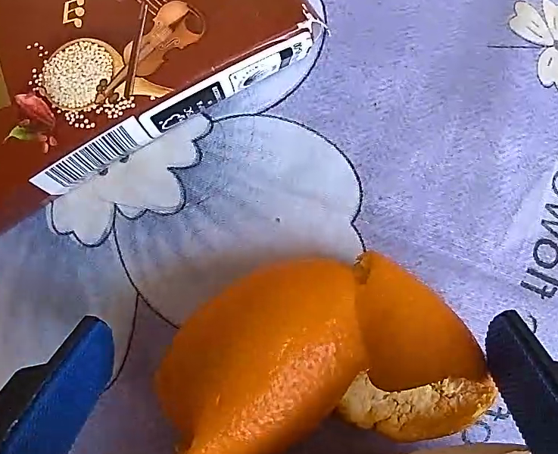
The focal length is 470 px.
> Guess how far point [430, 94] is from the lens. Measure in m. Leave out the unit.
0.135
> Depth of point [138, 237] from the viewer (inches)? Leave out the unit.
5.2
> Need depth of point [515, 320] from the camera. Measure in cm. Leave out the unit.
9.9
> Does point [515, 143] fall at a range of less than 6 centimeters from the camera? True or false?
false
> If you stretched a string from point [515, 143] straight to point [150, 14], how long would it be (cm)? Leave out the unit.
11.7
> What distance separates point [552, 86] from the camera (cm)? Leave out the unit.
13.4
